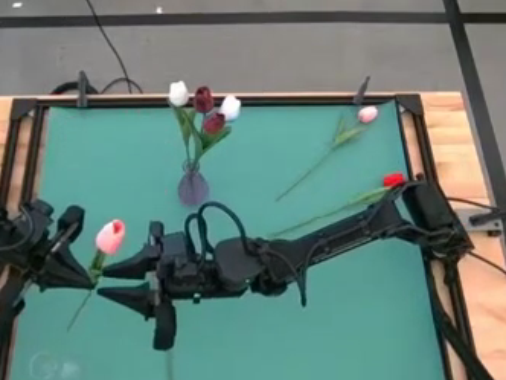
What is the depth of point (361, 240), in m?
0.671
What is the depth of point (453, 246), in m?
0.893
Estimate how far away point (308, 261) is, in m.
0.693
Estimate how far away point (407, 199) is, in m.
0.718
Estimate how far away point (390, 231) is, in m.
0.658
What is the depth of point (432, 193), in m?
0.697
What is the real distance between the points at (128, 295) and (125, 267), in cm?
5.1
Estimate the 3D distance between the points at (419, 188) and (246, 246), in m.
0.277
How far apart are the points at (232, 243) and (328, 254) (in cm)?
15.1
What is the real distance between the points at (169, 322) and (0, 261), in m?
0.282
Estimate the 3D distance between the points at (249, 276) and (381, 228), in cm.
20.0
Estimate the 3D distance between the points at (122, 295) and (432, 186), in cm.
46.3
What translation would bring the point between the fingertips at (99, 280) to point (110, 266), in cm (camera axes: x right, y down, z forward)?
1.2, -1.7, 1.1
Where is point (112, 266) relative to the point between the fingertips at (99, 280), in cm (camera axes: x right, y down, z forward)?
1.5, -1.7, 1.1
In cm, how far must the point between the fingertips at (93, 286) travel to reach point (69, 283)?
3.4
